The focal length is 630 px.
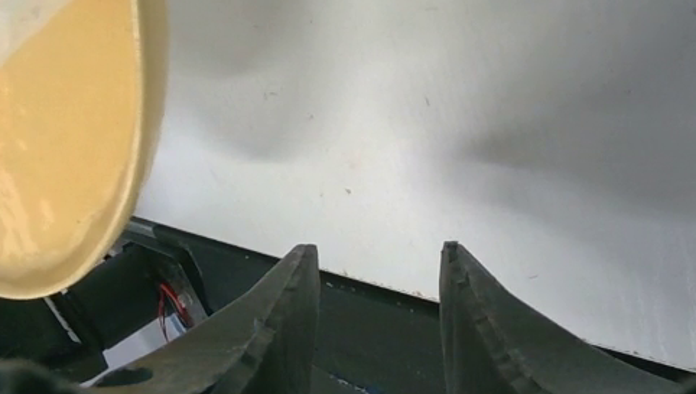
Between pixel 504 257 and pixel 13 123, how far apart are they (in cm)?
15.8

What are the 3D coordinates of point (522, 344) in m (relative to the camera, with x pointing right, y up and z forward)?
(0.024, -0.020, 0.084)

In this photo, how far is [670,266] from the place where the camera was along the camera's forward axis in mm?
131

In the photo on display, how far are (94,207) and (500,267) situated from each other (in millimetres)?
119

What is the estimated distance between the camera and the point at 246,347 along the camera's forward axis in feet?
0.28

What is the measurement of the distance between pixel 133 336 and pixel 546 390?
20.40 inches

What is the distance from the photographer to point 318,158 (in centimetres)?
22.8

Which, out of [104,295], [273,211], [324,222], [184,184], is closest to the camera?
[324,222]

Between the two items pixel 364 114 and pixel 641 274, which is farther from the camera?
pixel 364 114

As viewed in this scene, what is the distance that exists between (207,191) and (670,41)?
0.886 feet

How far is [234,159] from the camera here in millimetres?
290

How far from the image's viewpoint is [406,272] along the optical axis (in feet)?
0.72

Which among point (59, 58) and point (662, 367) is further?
point (59, 58)

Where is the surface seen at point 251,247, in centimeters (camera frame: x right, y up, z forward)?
(-5.0, -2.6, 33.1)

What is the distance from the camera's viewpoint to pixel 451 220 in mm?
184

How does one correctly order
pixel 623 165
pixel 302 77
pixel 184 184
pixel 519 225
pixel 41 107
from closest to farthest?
pixel 623 165 → pixel 519 225 → pixel 41 107 → pixel 302 77 → pixel 184 184

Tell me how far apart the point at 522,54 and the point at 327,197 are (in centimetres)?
11.7

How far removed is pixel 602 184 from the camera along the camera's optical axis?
135mm

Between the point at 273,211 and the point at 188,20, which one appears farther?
the point at 273,211

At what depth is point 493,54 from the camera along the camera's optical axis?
0.14 metres

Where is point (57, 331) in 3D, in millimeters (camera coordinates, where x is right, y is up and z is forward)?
(-218, -101, 484)

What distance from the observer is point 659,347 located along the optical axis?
0.473ft

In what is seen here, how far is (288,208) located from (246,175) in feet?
0.10
